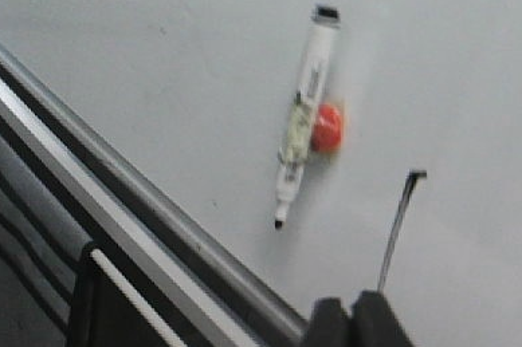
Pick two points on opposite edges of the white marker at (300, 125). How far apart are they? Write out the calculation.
Actual size ≈ 14.1 cm
Edge pixels: (275, 228), (329, 7)
Size in the image = √((329 − 275)² + (228 − 7)²) = 228 px
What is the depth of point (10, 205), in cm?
71.4
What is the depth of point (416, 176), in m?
0.341
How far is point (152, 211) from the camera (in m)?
0.516
